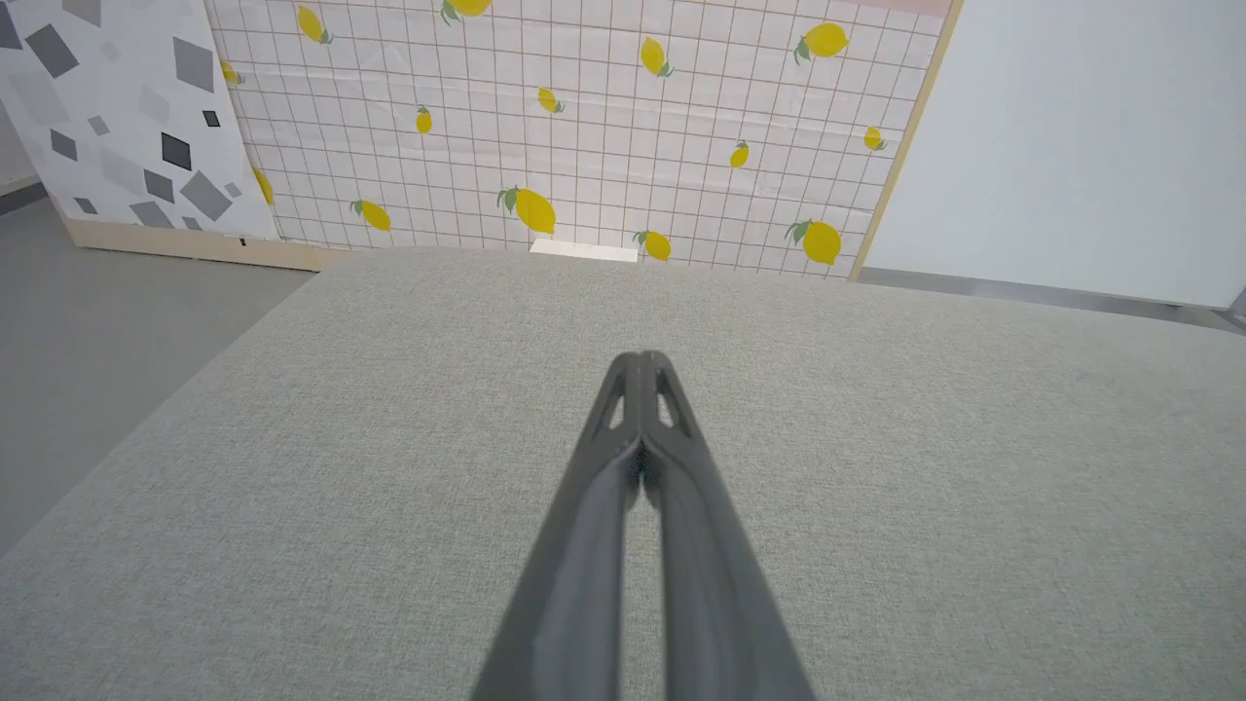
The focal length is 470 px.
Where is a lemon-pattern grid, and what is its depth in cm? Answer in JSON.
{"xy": [664, 128], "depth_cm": 87.3}
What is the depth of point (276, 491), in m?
0.241
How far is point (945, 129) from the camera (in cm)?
101.3
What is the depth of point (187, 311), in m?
0.985
